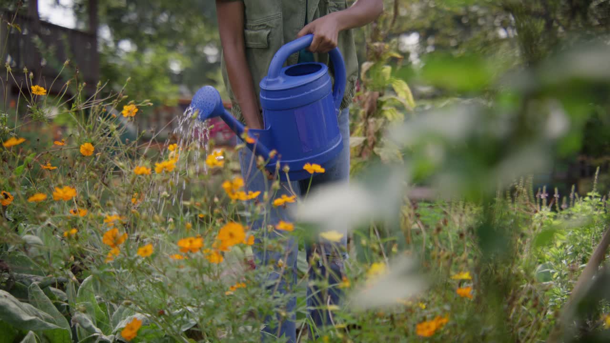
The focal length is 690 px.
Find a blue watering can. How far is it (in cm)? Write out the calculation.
Location: (290, 112)
Edge pixels: (198, 118), (341, 99)
Size in the image = √((341 − 198)² + (118 − 99)²) = 144 px
True size ≈ 42.7 cm
Depth = focal length × true size / size in the image = 690 × 42.7 / 144 = 204.6 cm
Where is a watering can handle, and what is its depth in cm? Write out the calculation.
Location: (303, 45)
Edge pixels: (278, 50), (345, 79)
Size in the image = √((345 − 278)² + (79 − 50)²) = 73 px
True size ≈ 22.0 cm
Depth = focal length × true size / size in the image = 690 × 22.0 / 73 = 207.9 cm
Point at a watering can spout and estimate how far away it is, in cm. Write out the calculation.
Location: (217, 109)
Edge pixels: (195, 93), (271, 158)
Size in the image = √((271 − 195)² + (158 − 93)²) = 100 px
True size ≈ 29.3 cm
Depth = focal length × true size / size in the image = 690 × 29.3 / 100 = 202.2 cm
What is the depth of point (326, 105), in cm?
208.0
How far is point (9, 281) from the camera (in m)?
2.222
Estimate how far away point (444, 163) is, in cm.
95.6
